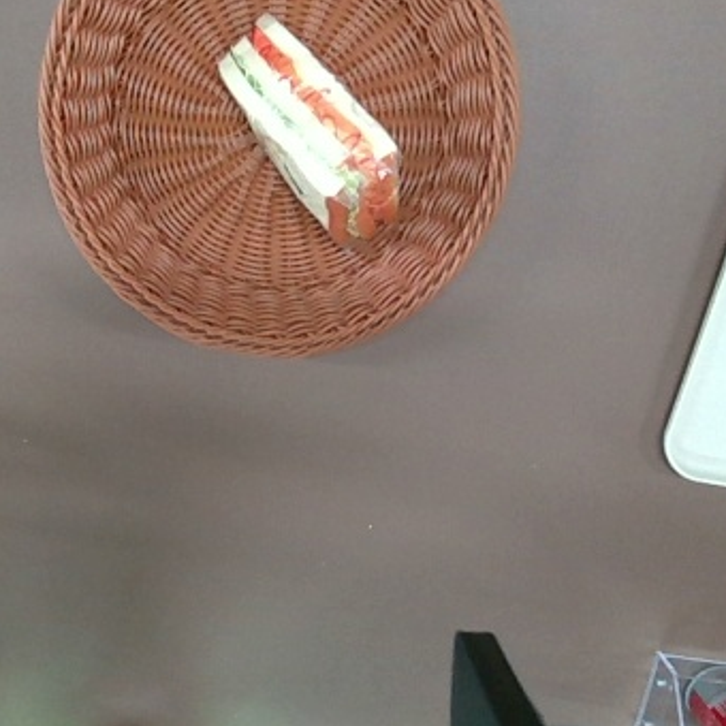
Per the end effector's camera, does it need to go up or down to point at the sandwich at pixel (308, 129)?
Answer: Up.
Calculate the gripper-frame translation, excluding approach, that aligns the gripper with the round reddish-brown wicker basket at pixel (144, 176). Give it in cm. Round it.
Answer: 8cm to the left, 12cm up.
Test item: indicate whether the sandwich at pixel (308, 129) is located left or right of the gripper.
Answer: Right.
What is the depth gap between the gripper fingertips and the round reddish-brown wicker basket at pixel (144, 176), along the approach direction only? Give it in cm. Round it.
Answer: 42cm.
